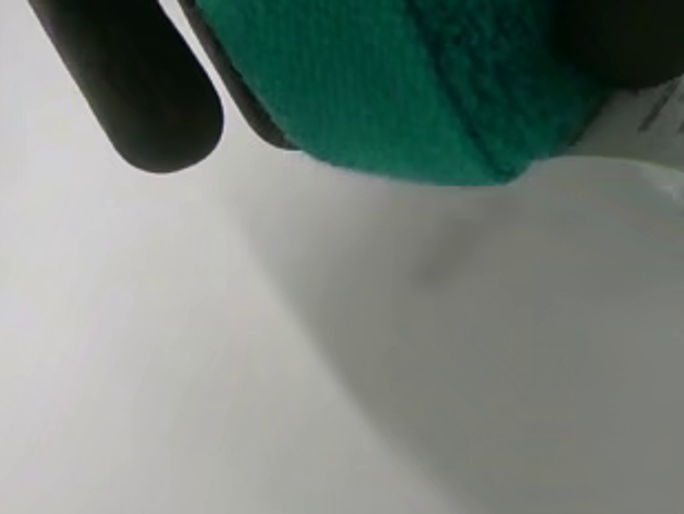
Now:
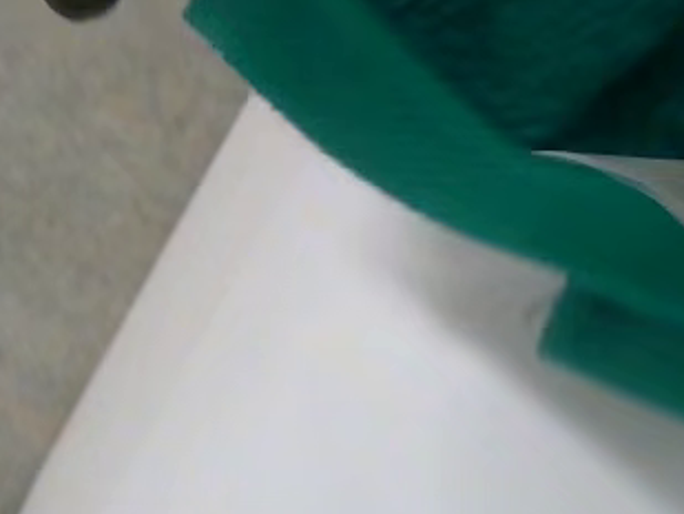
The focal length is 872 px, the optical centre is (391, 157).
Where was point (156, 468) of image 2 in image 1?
out of view
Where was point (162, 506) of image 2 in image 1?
out of view
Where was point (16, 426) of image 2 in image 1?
out of view
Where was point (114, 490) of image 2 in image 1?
out of view
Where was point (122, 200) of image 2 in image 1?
out of view
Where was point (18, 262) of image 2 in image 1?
out of view
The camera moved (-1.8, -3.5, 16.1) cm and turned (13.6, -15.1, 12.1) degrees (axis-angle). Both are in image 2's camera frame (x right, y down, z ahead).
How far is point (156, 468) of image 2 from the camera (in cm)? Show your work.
Same point in image 1: out of view, so can't triangulate
Estimated depth ≈ 35.7 cm
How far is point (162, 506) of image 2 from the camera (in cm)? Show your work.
Same point in image 1: out of view, so can't triangulate
Estimated depth ≈ 32.9 cm
